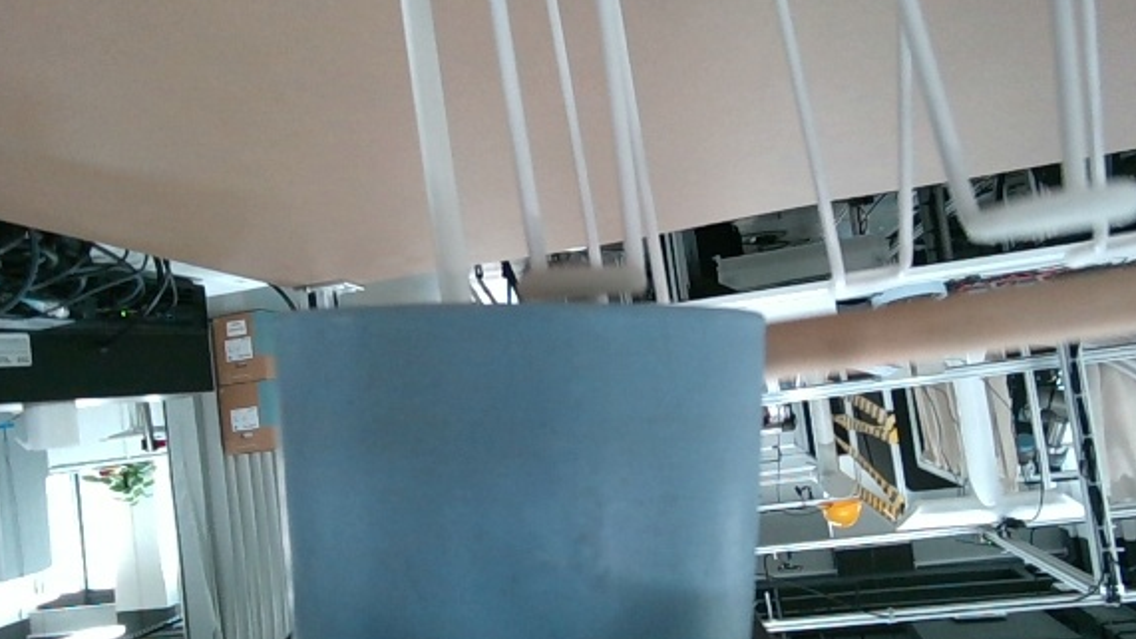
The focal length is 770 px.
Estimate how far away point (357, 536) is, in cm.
9.1
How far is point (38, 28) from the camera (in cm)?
30.3
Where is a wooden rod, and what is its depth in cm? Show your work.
Location: (997, 313)
Opposite edges: (987, 291), (995, 348)
Size in pixels = √((995 − 987)² + (348 − 291)²) = 58 px
Physical size ≈ 1.2 cm
Depth = focal length × physical size ÷ size in pixels = 770 × 1.2 ÷ 58 = 15.9 cm
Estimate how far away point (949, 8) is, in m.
0.39
